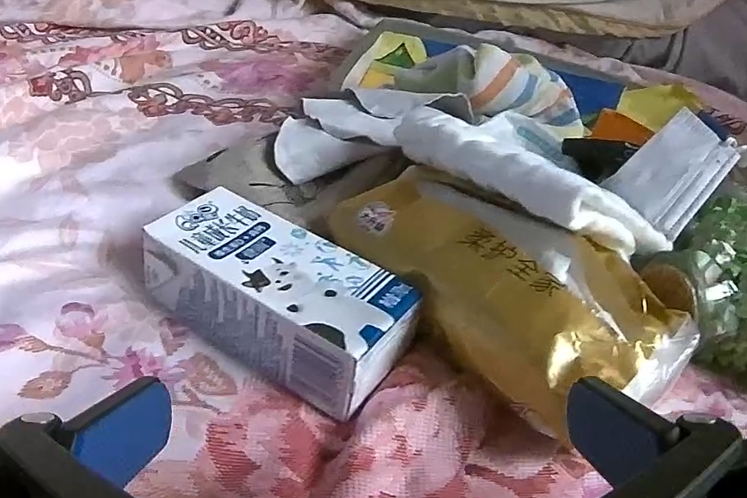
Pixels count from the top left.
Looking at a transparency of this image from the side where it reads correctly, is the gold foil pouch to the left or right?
right
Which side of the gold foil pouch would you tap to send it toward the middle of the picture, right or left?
right
